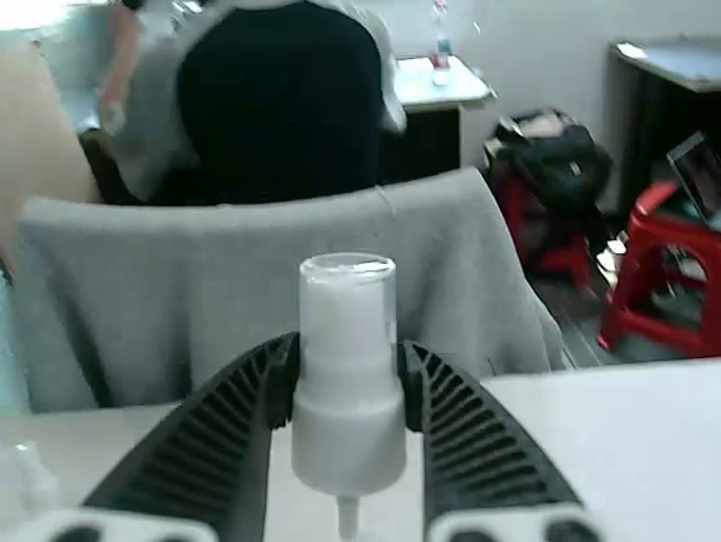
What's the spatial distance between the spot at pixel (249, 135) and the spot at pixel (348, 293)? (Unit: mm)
approximately 815 mm
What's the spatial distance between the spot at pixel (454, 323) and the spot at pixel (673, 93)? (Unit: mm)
approximately 1803 mm
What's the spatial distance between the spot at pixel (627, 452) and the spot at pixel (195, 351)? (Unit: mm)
approximately 406 mm
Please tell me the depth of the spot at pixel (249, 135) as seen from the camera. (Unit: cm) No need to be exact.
approximately 89 cm
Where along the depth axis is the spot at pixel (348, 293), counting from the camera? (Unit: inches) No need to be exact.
approximately 5 in
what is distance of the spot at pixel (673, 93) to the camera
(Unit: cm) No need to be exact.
approximately 198 cm
